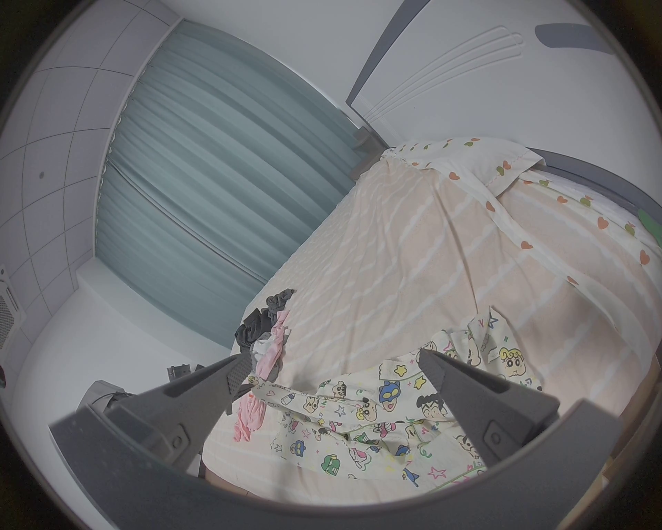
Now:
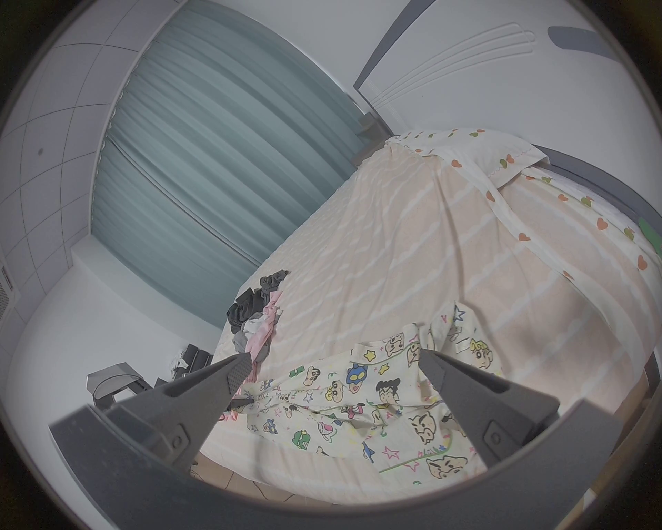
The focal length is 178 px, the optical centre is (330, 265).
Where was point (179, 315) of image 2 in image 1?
[186, 336]
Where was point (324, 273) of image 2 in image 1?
[331, 291]
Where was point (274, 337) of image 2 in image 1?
[284, 358]
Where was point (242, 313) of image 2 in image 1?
[250, 334]
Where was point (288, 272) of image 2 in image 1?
[293, 291]
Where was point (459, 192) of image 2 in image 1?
[459, 204]
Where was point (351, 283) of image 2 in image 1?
[358, 301]
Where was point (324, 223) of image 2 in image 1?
[326, 240]
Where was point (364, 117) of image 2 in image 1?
[359, 131]
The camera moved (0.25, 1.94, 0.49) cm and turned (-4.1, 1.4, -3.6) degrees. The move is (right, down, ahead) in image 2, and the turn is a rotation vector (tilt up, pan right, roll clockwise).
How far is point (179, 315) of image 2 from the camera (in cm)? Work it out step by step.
Same point in image 1: (186, 336)
Lens distortion: too large to triangulate
Estimated depth ~ 212.3 cm
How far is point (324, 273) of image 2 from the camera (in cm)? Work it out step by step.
Same point in image 1: (331, 291)
Lens distortion: small
Without the rotation = (331, 291) rotated by (4.1, -1.4, 3.6) degrees = (325, 278)
Shift in y = 278 - 273 = 5 px, too small to triangulate
Estimated depth ~ 63.5 cm
